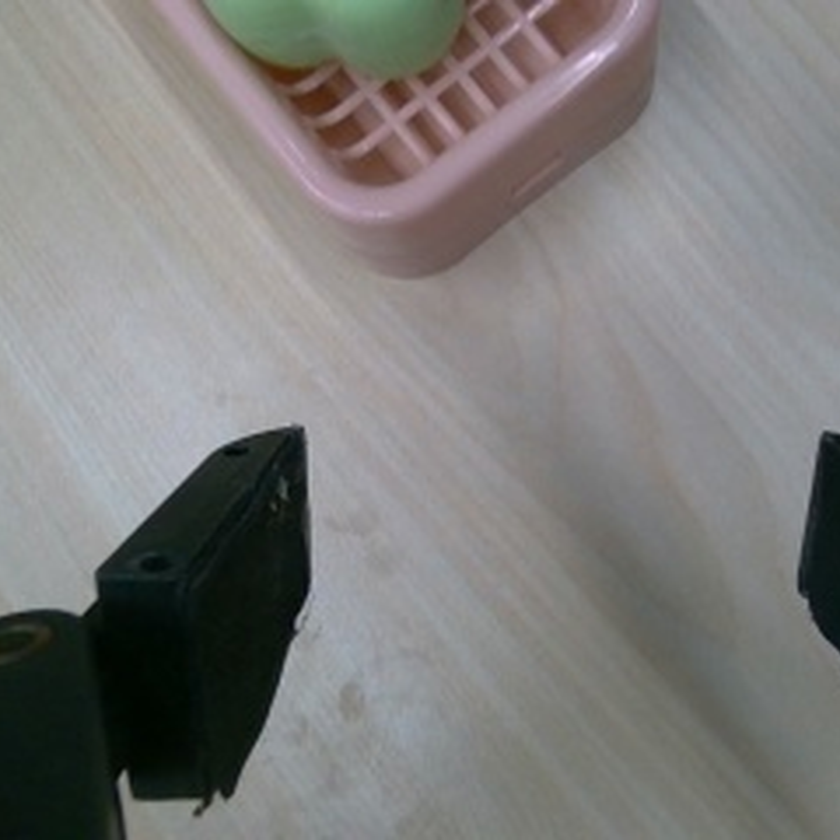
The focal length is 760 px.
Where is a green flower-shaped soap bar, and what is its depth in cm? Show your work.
Pixel: (386, 36)
Edge pixels: (232, 38), (453, 38)
Size in pixels = 453 − 232 = 221 px
True size ≈ 4.3 cm
Distance from the camera = focal length × true size / size in pixels = 760 × 4.3 / 221 = 14.8 cm
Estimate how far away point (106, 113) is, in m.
0.19
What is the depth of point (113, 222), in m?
0.19
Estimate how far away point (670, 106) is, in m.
0.17
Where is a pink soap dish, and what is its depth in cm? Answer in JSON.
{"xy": [540, 92], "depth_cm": 14.5}
